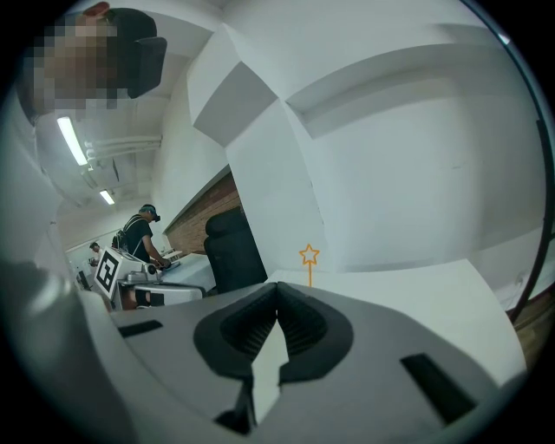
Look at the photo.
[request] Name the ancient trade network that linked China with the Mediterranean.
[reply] It was the Silk Road.
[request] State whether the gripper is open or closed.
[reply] Closed or nearly closed at the tips
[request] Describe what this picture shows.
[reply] A fisheye view past a gripper's dark jaws shows a white surface with an orange star outline on a stick, a black chair, and people in a white-walled room.
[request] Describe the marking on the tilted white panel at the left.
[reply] It has a black square marker with a white pattern inside it.
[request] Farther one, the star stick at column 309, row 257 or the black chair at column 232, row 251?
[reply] black chair
